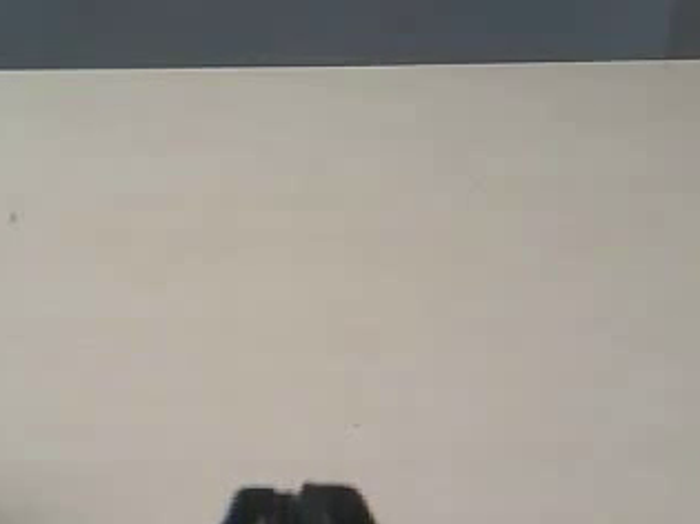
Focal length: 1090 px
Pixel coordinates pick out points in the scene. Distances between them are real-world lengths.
How much is the distance from the spot at pixel <432, 305> to the spot at pixel <18, 194>?
=> The segment joining the spot at pixel <432, 305> and the spot at pixel <18, 194> has a length of 216 millimetres.
Let me know whether the spot at pixel <110, 340> is farther from the camera than 600 millimetres. Answer yes or no.
=> No
What's the camera depth reading for the spot at pixel <52, 143>?
=> The spot at pixel <52, 143> appears at a camera distance of 587 millimetres.
Roughly how far is the spot at pixel <410, 442> from the spot at pixel <194, 498> in the actual scene?
=> The segment joining the spot at pixel <410, 442> and the spot at pixel <194, 498> has a length of 81 millimetres.
The spot at pixel <194, 498>: less than 630 millimetres from camera? Answer yes or no.
=> Yes
Which object has the greater depth, the spot at pixel <432, 305> or the spot at pixel <410, 442>?
=> Checking the spot at pixel <432, 305> against the spot at pixel <410, 442>, the farther from the camera turns out to be the spot at pixel <432, 305>.
